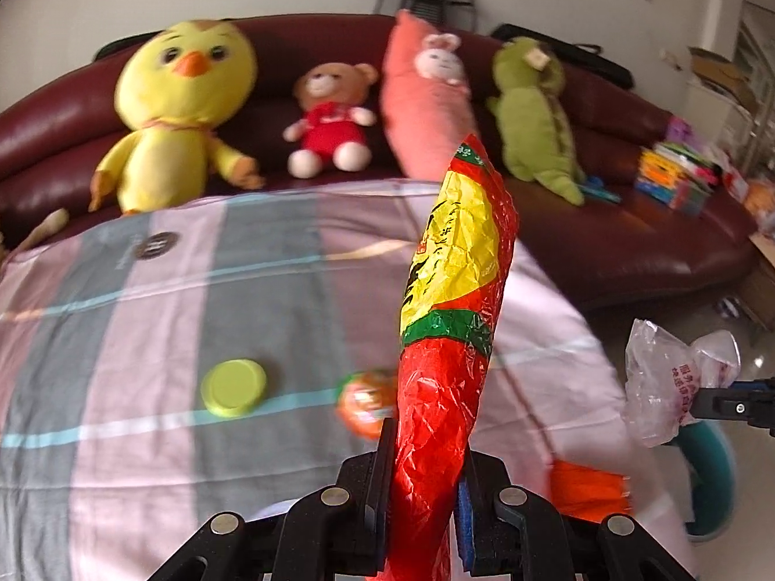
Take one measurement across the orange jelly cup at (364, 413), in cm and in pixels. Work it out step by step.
Physical size ≈ 5.5 cm
Edge pixels: (363, 437), (367, 371)
Size in pixels = sqrt((367 - 363)^2 + (437 - 371)^2) = 66 px
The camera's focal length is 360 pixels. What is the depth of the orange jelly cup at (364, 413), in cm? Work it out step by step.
Depth = focal length * physical size / size in pixels = 360 * 5.5 / 66 = 30.0 cm
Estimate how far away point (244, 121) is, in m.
0.683
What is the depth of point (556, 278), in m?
0.689
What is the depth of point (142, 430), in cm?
24.2
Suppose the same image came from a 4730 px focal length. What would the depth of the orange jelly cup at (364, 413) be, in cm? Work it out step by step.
Depth = focal length * physical size / size in pixels = 4730 * 5.5 / 66 = 394.2 cm
